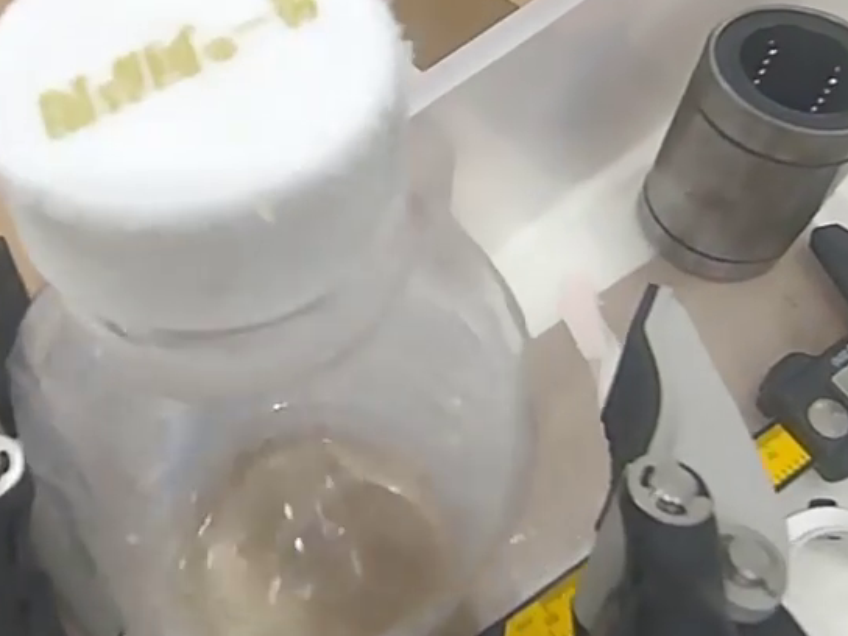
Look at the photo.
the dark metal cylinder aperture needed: 4.8 cm
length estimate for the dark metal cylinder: 8.2 cm
